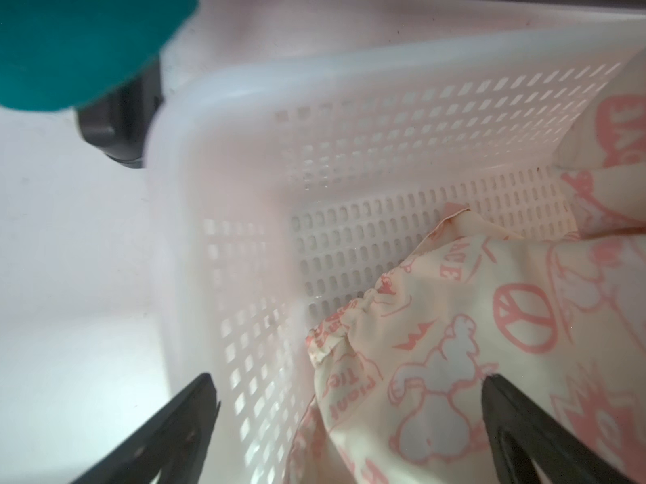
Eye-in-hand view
How much further from the camera does point column 356, row 246 appear to be than point column 531, row 393? (in cm) Tell me briefly.
Answer:
Depth-wise, point column 356, row 246 exceeds point column 531, row 393 by 8.7 cm.
How much further from the camera does point column 128, row 272 appear to be than point column 217, row 353? (in cm) Tell me briefly.
Answer:
Depth-wise, point column 128, row 272 exceeds point column 217, row 353 by 9.0 cm.
How much further from the camera does point column 59, row 419 appear to be than point column 554, row 438? (in cm) Tell me briefly.
Answer:
Depth-wise, point column 59, row 419 exceeds point column 554, row 438 by 13.7 cm.
Determine the distance from point column 531, row 393 to point column 356, row 246. (in cm) Tell me briefly.
Answer:
distance from point column 531, row 393 to point column 356, row 246 is roughly 13.3 cm
